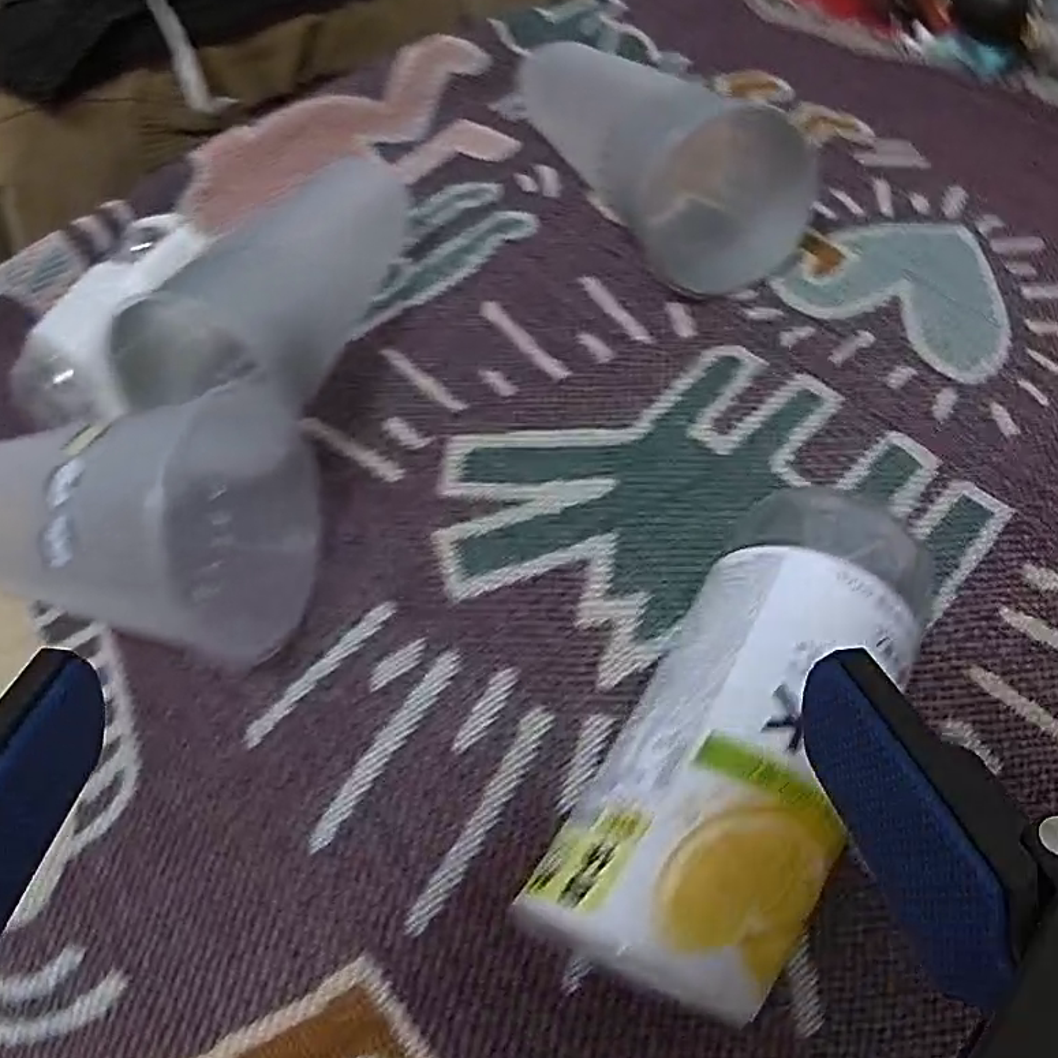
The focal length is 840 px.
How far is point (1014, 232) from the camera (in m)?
0.340
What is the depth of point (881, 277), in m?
0.336
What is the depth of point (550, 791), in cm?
22.0
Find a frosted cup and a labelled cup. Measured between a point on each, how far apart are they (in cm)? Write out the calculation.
Frosted cup: at (716, 184), depth ≈ 31.7 cm
Labelled cup: at (284, 290), depth ≈ 30.9 cm
Offset across the image ≈ 17.4 cm
Depth offset = 31.7 - 30.9 = 0.8 cm
Straight-line distance = √(offset across the image² + depth offset²) = √(17.4² + 0.8²) = 17.4 cm
